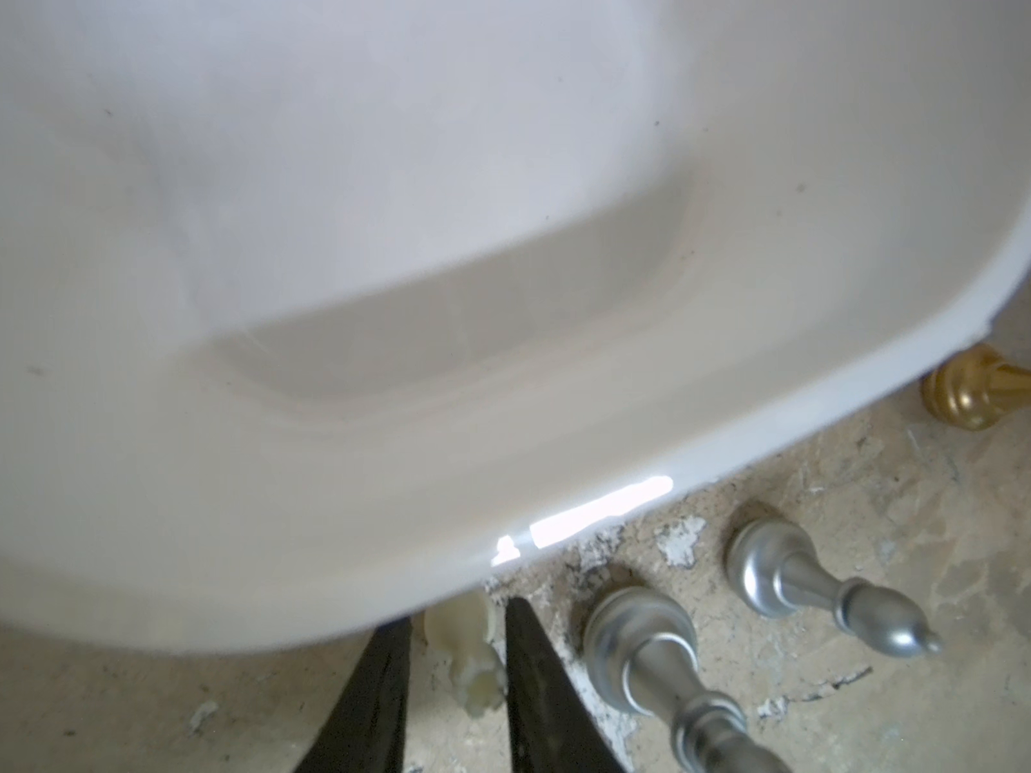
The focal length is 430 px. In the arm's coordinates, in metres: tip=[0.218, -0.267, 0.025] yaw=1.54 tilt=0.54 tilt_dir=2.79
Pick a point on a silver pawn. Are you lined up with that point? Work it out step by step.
Silver pawn: at (778, 578)
Going straight down, the gripper lands at: (462, 624)
Offset right in the picture ≈ 0.087 m
Offset up in the picture ≈ 0.001 m
Picture right, in the arm's axes = (cos(yaw), sin(yaw)) = (cos(1.54), sin(1.54)) = (0.031, 1.000)
Picture up, in the arm's axes = (-sin(yaw), cos(yaw)) = (-1.000, 0.031)
Move = offset right × picture right + offset up × picture up = 0.087 × (0.031, 1.000) + 0.001 × (-1.000, 0.031) = (0.002, 0.087) m
Target = tip + move = (0.218, -0.267) + (0.002, 0.087) = (0.220, -0.180) m
Length of the move = √(0.002² + 0.087²) = 0.087 m
Lined up (within 0.02 m)? 0.087 ≥ 0.02, so no
